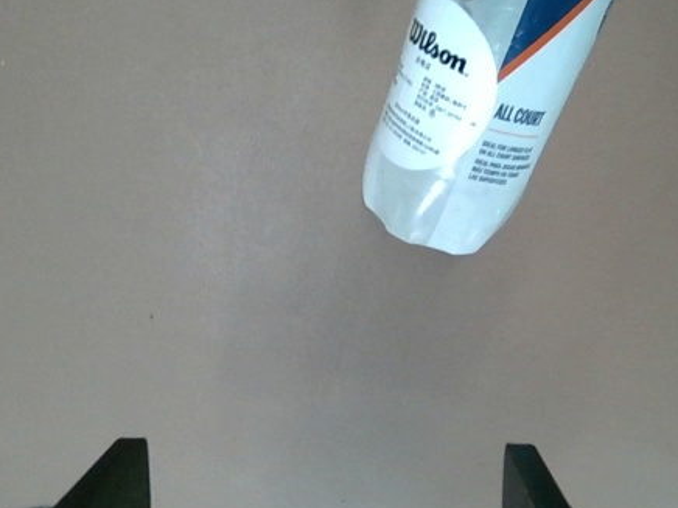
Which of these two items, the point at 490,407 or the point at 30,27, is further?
the point at 490,407

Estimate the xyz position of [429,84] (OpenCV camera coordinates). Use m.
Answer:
(0.036, -0.067, 0.237)

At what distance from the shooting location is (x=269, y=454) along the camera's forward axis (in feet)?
1.520

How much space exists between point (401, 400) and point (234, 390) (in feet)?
0.388

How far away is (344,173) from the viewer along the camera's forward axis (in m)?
0.331

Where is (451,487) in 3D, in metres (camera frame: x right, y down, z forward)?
(0.088, 0.182, 0.467)

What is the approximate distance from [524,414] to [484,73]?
275 mm

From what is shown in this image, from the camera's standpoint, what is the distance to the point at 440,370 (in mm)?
403

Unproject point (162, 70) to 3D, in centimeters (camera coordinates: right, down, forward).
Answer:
(-9.0, -9.3, 30.9)

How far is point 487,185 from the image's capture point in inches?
9.82

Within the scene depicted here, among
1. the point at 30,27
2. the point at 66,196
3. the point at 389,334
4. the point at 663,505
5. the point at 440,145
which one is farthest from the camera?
the point at 663,505

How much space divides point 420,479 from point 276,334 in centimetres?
17.3

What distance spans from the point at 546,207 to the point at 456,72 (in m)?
0.133

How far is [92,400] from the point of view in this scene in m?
0.446

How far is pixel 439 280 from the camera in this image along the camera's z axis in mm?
364

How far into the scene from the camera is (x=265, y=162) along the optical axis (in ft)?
1.089

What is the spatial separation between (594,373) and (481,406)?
7.9 centimetres

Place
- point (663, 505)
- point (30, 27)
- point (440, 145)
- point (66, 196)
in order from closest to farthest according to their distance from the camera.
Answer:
point (440, 145) < point (30, 27) < point (66, 196) < point (663, 505)

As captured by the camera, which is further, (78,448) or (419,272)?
(78,448)

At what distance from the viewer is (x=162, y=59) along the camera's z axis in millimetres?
306

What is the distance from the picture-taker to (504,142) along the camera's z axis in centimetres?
23.8

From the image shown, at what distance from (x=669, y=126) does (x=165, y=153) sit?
267 mm

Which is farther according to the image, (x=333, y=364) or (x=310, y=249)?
(x=333, y=364)
